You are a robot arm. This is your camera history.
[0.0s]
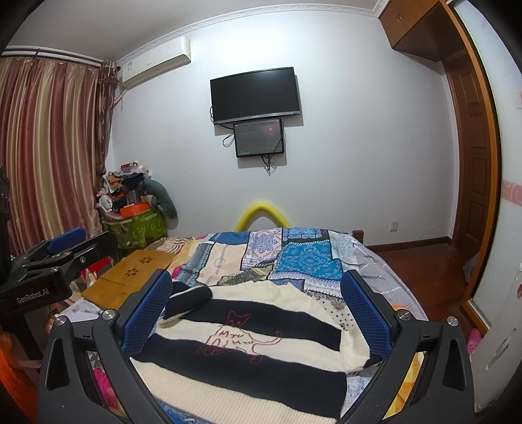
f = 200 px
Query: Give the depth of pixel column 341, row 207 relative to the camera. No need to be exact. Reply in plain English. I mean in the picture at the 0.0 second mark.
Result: The picture puts pixel column 341, row 207 at a depth of 1.7 meters.
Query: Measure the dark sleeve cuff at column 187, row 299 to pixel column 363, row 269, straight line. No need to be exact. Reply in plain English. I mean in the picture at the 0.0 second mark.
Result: Pixel column 363, row 269 lies at a distance from the dark sleeve cuff at column 187, row 299 of about 0.6 meters.
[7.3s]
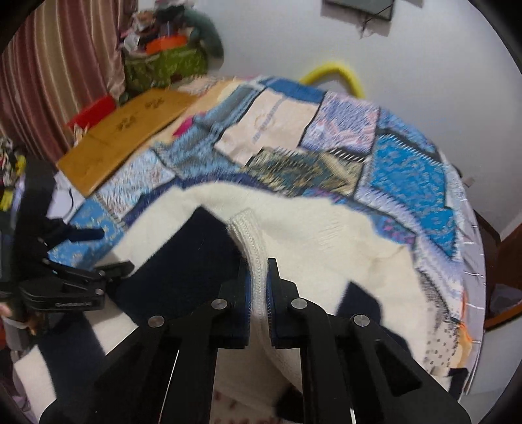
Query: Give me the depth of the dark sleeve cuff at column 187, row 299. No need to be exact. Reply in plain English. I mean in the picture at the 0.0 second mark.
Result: Judging by eye, the dark sleeve cuff at column 187, row 299 is 0.5 meters from the camera.
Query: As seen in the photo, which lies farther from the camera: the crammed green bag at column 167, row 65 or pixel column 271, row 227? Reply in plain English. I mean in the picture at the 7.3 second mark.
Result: Of the crammed green bag at column 167, row 65 and pixel column 271, row 227, the one farther from the camera is the crammed green bag at column 167, row 65.
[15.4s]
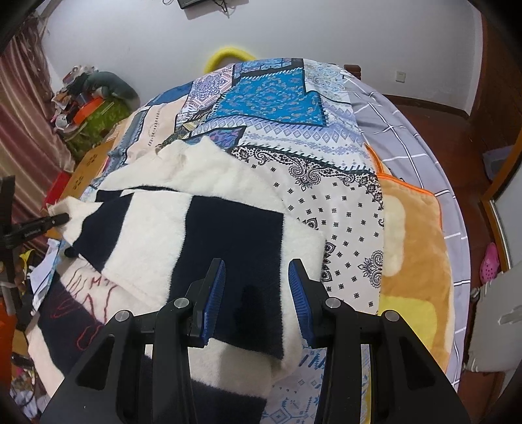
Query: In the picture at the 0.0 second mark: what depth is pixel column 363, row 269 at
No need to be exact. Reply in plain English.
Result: The camera's distance to pixel column 363, row 269 comes out to 0.7 meters.
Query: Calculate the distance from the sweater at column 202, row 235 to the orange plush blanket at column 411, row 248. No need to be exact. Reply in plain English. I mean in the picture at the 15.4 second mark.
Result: A string stretched from the sweater at column 202, row 235 to the orange plush blanket at column 411, row 248 would measure 0.3 meters.
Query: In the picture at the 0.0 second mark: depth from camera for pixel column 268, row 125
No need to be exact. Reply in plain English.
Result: The range from the camera to pixel column 268, row 125 is 1.5 meters.
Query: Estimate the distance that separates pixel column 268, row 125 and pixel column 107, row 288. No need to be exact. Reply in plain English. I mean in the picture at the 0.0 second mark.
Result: The distance separating pixel column 268, row 125 and pixel column 107, row 288 is roughly 1.5 meters.
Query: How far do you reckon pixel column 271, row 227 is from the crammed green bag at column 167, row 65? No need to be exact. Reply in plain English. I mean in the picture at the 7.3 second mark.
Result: Taking depth into account, pixel column 271, row 227 and the crammed green bag at column 167, row 65 are 1.4 meters apart.
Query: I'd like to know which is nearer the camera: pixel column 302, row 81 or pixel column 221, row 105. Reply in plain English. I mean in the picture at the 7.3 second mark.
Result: Depth-wise, of pixel column 302, row 81 and pixel column 221, row 105, the nearer is pixel column 221, row 105.
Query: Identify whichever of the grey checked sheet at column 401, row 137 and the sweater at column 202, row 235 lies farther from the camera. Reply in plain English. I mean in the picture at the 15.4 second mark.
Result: Given the grey checked sheet at column 401, row 137 and the sweater at column 202, row 235, the farther one from the lens is the grey checked sheet.
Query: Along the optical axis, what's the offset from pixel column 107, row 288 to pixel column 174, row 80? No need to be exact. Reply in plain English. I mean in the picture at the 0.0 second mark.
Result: Along the depth axis, pixel column 174, row 80 lies beyond pixel column 107, row 288 by 0.9 meters.
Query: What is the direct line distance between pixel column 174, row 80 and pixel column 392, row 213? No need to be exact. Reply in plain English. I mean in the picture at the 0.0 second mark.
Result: Taking depth into account, pixel column 174, row 80 and pixel column 392, row 213 are 2.5 meters apart.
